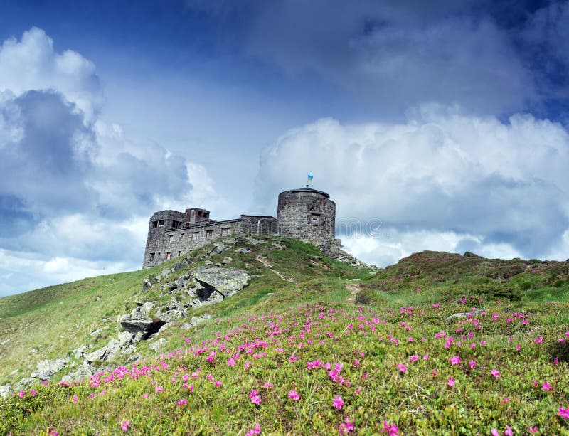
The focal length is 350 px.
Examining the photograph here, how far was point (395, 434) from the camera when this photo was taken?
16.7 feet

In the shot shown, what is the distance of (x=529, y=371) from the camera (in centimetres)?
664

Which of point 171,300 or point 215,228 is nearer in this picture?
point 171,300

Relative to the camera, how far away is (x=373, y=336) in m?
9.18

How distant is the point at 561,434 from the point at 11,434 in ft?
28.9

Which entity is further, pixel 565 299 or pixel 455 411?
pixel 565 299

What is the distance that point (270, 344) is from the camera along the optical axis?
32.8 feet

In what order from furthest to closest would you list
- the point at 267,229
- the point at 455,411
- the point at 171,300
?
the point at 267,229 → the point at 171,300 → the point at 455,411

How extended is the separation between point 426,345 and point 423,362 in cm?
107

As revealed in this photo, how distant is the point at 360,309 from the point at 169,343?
10929 mm

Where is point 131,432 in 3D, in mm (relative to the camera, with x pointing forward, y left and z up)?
(5953, 2603, -3636)

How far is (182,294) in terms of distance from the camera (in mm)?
31500

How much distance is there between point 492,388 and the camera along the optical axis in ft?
20.8

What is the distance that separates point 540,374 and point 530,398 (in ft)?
2.75

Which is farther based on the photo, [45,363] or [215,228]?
[215,228]

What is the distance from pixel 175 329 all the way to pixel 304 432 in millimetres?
19643

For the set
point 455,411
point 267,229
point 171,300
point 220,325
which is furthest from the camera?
point 267,229

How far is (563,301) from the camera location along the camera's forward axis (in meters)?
11.7

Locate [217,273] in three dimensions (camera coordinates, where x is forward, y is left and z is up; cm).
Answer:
(3266, 620, -517)

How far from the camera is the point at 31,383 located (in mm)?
23766

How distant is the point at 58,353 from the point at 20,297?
3909 cm

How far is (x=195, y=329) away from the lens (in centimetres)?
2091

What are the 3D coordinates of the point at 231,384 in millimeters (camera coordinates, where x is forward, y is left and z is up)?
(7273, 1100, -3454)
